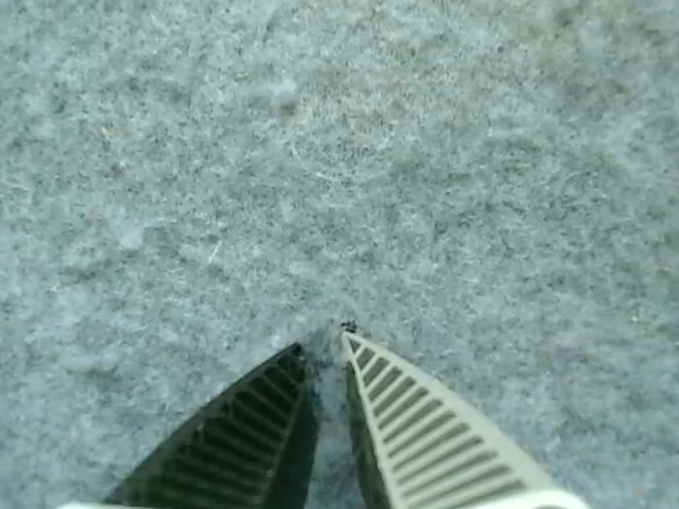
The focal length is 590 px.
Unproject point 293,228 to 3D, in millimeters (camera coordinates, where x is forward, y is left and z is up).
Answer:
(137, 11, 6)

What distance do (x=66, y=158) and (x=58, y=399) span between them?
57 mm

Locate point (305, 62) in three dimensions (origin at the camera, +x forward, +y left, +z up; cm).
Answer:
(13.9, 0.8, 4.5)

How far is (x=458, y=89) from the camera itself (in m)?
0.135

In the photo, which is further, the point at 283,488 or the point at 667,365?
the point at 667,365

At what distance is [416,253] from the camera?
0.437ft

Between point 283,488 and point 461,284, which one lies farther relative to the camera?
point 461,284

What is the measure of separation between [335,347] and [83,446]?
0.062 meters

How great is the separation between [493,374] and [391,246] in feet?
0.119

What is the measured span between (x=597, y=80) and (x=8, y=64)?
140mm

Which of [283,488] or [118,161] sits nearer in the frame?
[283,488]

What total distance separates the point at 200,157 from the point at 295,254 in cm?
3.2

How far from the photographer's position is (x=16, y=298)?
0.142 m

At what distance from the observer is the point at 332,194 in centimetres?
13.6

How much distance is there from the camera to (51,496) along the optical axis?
0.138m

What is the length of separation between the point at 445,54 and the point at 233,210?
0.061 m

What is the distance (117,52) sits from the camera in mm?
145

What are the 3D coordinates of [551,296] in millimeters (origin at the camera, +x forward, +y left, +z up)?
(129, -47, -9)

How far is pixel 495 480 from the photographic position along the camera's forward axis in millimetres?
79

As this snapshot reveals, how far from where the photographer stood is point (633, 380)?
12.6cm

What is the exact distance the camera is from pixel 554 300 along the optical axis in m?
0.129
